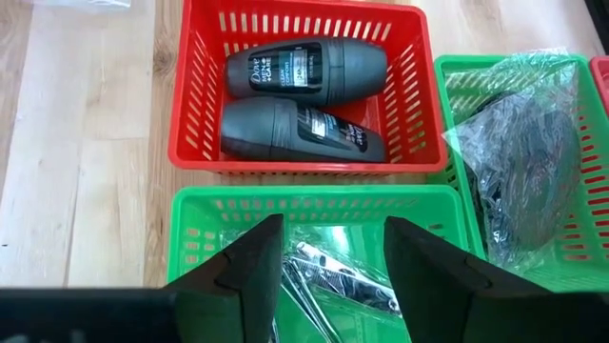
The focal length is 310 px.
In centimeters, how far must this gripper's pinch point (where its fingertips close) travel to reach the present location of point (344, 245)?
10.4

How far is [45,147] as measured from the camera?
206mm

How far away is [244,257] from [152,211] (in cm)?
15.8

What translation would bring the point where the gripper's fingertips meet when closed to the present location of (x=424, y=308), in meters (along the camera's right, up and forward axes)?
(0.019, -0.015, -0.033)

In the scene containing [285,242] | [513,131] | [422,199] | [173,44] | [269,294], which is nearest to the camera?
[269,294]

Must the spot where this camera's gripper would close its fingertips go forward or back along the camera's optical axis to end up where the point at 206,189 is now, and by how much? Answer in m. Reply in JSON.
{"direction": "forward", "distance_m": 0.046}

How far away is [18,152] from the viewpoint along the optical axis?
0.203m

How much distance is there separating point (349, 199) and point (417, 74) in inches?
3.77

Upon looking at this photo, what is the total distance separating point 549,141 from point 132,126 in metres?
0.263

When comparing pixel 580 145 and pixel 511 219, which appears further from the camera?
pixel 580 145

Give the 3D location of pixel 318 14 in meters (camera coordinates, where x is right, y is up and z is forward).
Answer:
(0.008, 0.104, 0.201)

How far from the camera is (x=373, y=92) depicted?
213mm

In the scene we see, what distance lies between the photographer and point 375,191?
164 millimetres

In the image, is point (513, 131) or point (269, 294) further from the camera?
point (513, 131)

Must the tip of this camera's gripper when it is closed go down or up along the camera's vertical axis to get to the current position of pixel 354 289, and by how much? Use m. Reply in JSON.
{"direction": "down", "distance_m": 0.054}

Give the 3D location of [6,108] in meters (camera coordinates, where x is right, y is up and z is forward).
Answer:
(-0.205, 0.044, 0.210)

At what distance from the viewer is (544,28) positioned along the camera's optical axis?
11.31 inches

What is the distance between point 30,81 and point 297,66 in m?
0.190

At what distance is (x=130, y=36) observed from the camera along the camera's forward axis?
0.772 ft

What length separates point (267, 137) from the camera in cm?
18.0

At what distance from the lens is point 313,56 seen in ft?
0.654

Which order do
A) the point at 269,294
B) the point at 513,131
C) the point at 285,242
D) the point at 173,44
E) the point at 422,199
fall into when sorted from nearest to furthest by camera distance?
1. the point at 269,294
2. the point at 513,131
3. the point at 422,199
4. the point at 285,242
5. the point at 173,44

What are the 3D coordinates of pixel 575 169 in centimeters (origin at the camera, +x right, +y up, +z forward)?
(17.1, 0.2, 19.4)

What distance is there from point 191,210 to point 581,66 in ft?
0.871

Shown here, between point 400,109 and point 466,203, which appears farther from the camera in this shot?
point 400,109

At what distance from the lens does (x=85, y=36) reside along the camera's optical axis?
9.08 inches

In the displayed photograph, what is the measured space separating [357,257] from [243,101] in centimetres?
12.4
